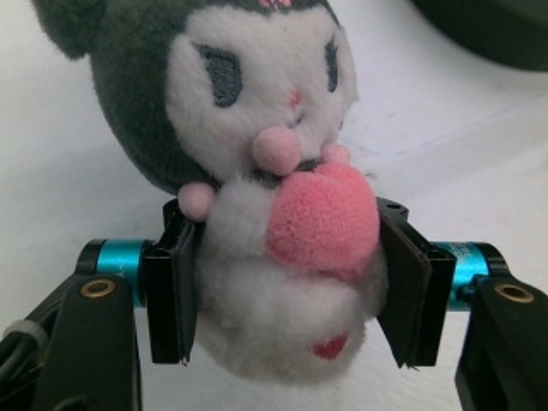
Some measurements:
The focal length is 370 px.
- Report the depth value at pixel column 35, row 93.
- Roughly 154 millimetres.
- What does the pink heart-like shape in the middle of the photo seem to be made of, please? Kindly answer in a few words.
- Soft, fuzzy fabric
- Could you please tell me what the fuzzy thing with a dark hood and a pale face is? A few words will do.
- A plush toy
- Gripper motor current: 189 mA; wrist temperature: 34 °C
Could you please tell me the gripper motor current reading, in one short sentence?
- The gripper motor current is 189 mA.
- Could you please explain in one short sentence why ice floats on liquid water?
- Ice floats because it is less dense than liquid water.
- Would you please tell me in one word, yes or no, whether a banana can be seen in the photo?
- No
